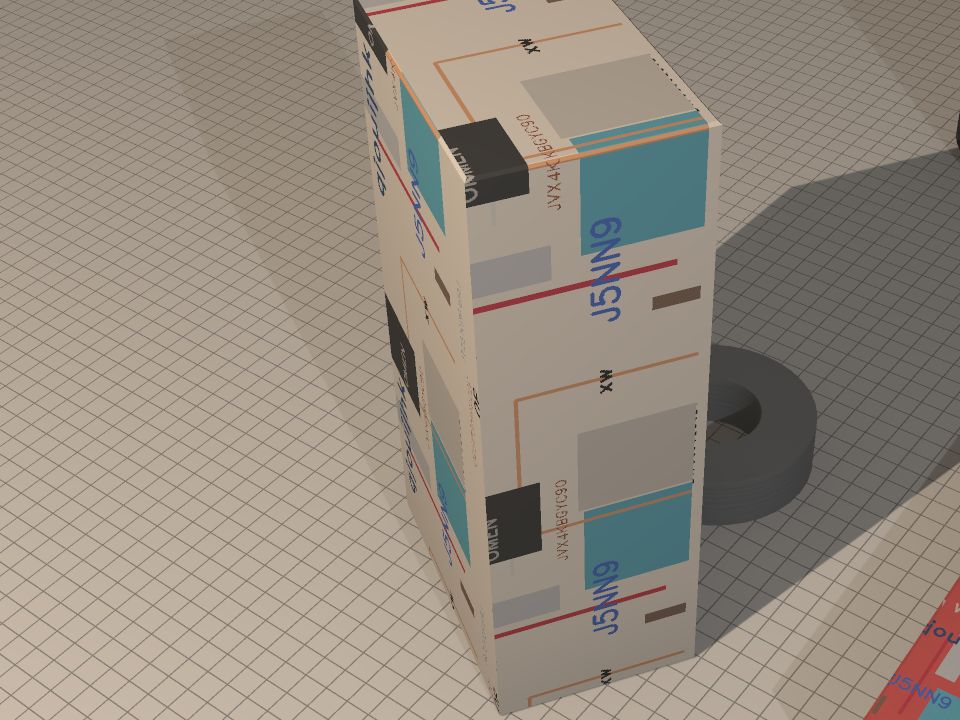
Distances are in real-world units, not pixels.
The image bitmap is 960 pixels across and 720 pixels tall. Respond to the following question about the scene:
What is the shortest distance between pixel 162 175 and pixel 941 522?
1.165ft

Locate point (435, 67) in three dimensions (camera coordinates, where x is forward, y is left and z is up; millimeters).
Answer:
(385, 10, 69)

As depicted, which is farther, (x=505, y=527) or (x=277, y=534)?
(x=277, y=534)

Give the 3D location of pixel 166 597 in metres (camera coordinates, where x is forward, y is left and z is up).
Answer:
(0.505, 0.097, -0.073)

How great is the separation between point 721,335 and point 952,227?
0.11 metres

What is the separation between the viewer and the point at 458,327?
0.39 meters

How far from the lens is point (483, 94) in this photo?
14.73 inches

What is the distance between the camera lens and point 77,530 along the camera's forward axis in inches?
20.84

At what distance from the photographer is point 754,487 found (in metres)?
0.51

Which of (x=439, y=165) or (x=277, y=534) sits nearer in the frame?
(x=439, y=165)

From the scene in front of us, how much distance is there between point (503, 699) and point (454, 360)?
111 mm

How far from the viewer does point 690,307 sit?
391 millimetres

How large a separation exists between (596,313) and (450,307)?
36 mm

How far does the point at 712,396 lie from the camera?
1.798 feet

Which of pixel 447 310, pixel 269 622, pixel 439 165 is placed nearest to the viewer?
pixel 439 165

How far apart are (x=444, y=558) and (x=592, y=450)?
9.4 centimetres

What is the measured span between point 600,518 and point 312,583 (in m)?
0.12

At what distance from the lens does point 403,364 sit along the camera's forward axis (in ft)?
1.56

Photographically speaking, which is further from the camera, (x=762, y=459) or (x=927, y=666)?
(x=762, y=459)

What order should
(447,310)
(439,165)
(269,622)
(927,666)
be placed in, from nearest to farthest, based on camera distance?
(439,165) → (447,310) → (927,666) → (269,622)

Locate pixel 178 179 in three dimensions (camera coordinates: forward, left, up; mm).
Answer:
(687, 127, 76)

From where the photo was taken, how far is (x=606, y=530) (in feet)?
1.41

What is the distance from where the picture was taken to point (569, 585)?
438 millimetres
